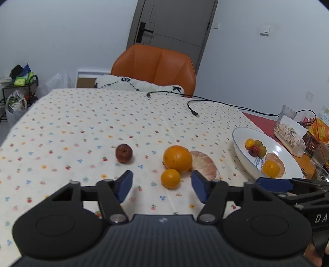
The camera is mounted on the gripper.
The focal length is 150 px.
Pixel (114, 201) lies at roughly 7.5 centimeters from the camera.
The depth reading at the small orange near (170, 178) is 18.5 centimeters.
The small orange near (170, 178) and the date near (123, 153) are 7.2 centimeters apart.
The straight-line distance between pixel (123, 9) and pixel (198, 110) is 146.4 centimeters.
